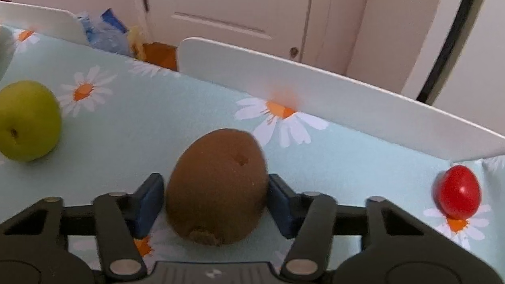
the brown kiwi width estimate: 0.044 meters
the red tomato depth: 0.128 meters
